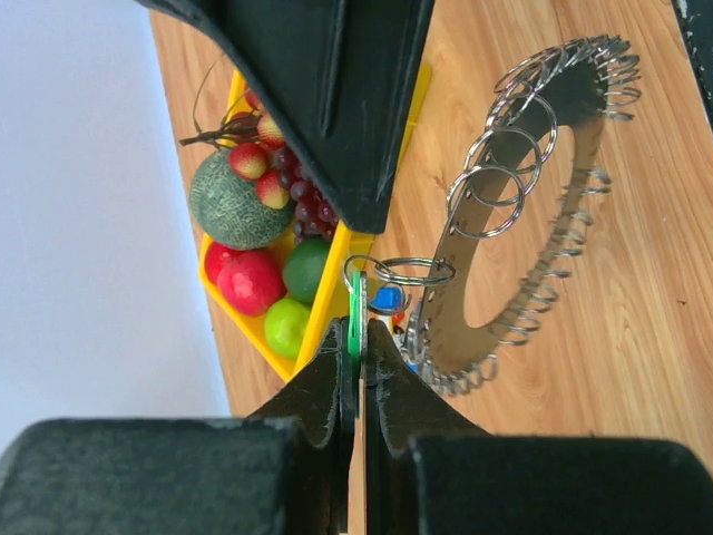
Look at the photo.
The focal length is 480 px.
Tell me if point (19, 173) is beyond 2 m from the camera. no
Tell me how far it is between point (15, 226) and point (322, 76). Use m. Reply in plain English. ~0.70 m
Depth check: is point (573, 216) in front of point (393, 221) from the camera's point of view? yes
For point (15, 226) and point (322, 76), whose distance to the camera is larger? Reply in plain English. Point (15, 226) is further away.
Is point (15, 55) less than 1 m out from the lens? yes
